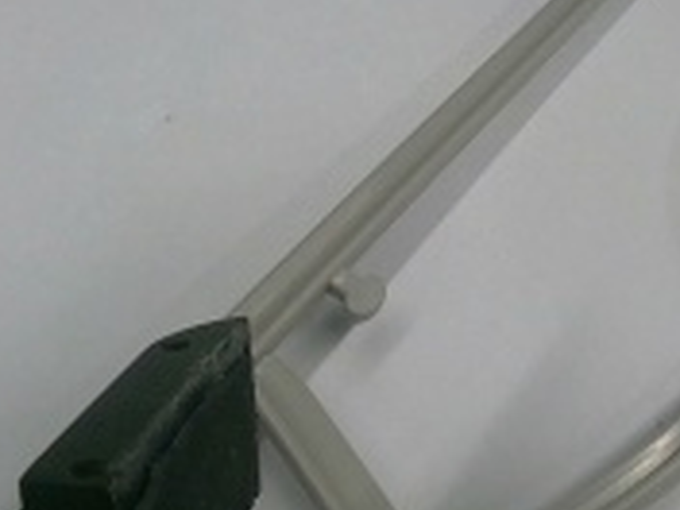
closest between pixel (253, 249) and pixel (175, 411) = pixel (175, 411)
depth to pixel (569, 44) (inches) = 9.1
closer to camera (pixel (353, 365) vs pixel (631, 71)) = pixel (353, 365)
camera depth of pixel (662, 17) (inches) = 9.4
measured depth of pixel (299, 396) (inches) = 6.4
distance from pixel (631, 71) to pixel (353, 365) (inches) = 4.7
